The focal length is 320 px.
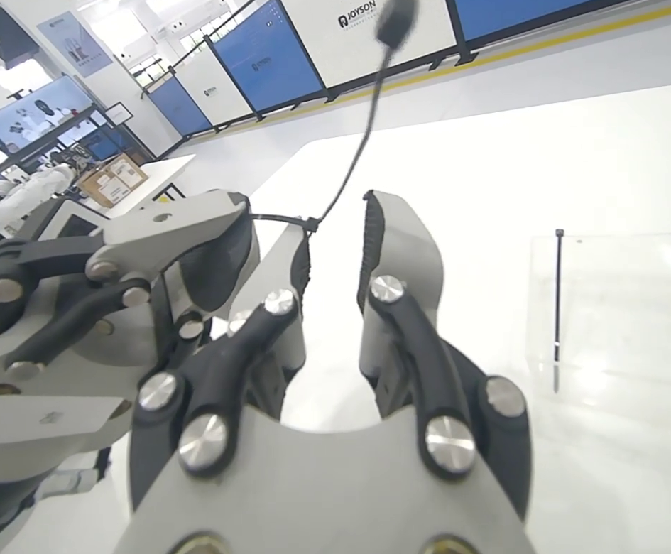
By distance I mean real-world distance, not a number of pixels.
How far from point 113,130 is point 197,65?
1.119m

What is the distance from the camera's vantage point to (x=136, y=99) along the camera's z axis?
3.354 metres

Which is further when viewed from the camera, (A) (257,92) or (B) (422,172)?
(A) (257,92)

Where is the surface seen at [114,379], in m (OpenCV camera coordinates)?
(-0.084, 0.037, 0.135)

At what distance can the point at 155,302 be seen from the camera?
143 mm

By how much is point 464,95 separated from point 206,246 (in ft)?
6.694

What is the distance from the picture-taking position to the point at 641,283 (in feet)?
0.662

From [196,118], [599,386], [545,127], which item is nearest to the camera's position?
[599,386]

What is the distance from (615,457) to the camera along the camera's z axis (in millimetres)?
171

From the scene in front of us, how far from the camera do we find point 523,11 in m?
1.528

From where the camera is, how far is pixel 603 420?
0.180 m

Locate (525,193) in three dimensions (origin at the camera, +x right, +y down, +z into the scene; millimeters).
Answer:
(187, -83, 290)

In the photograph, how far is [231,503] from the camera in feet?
0.194

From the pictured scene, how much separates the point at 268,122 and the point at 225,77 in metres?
0.640

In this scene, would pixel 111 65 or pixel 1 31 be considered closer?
pixel 1 31

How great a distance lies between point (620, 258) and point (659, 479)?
5.14 inches

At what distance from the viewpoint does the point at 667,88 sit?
0.271m
